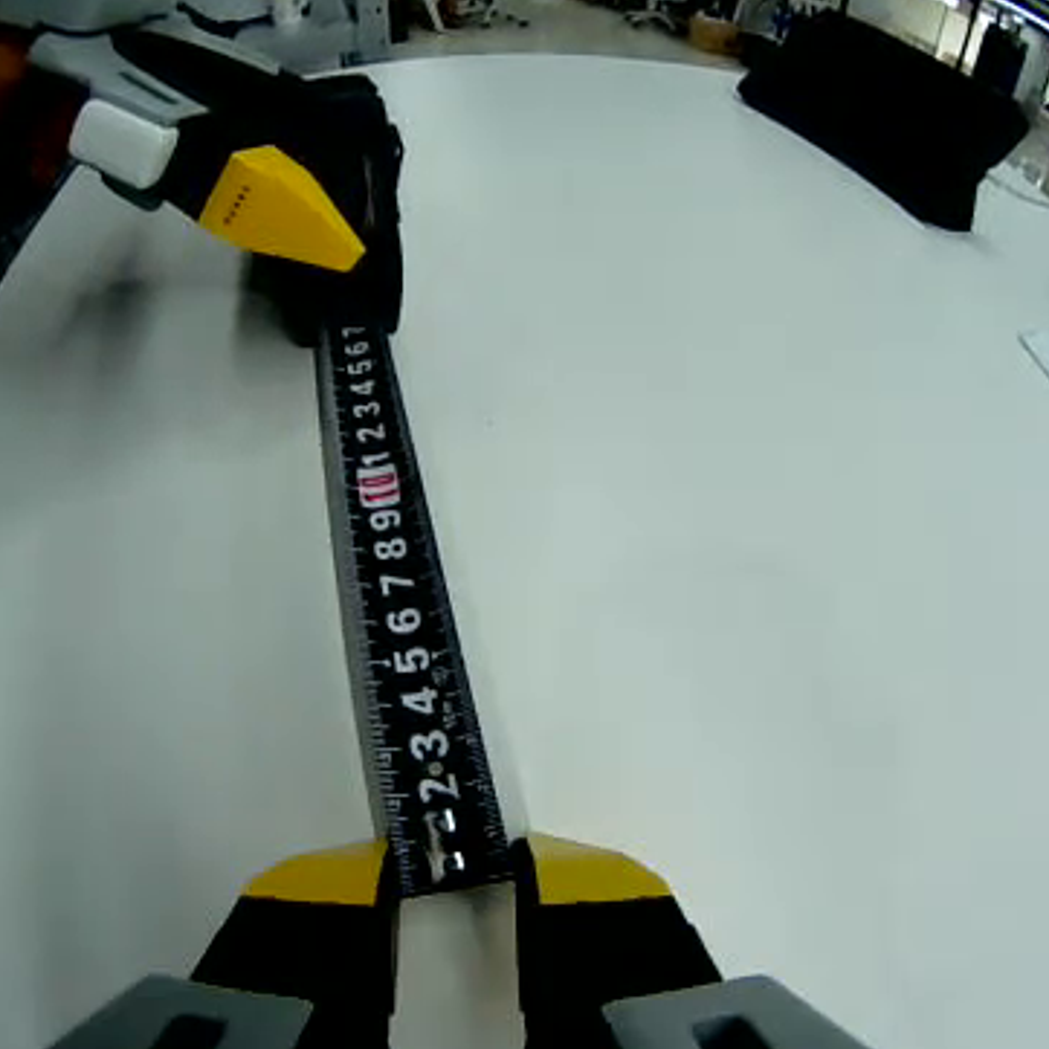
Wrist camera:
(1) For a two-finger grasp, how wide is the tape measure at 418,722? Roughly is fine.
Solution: about 2cm
